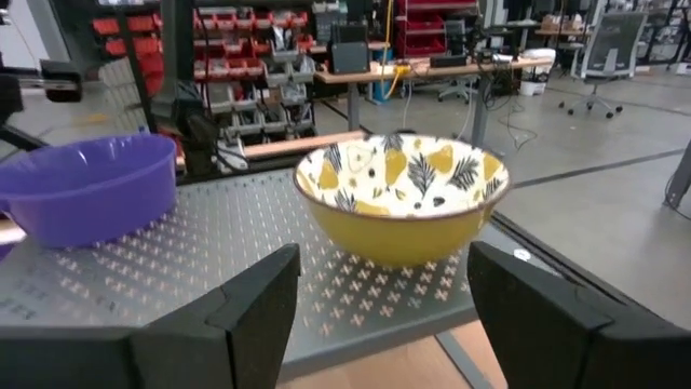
<question>Compared with the jaws, is the patterned bowl at pixel (402, 192) on the left or the right?</question>
<answer>right</answer>
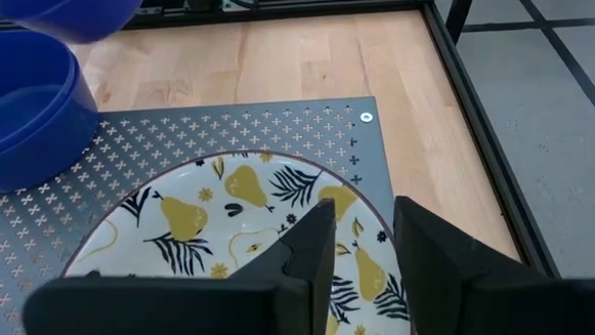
<question>Compared with the jaws, is the glossy blue mini bowl at pixel (48, 111) on the left or the right?</question>
<answer>left</answer>
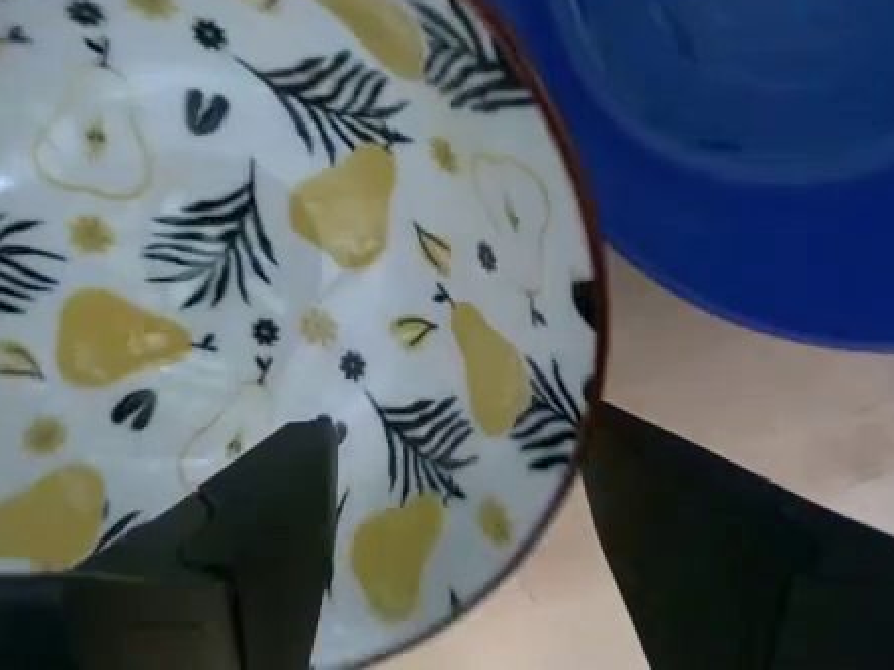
<question>Compared with the jaws, is the patterned bowl at pixel (164, 215) on the left or the right?</question>
<answer>left</answer>
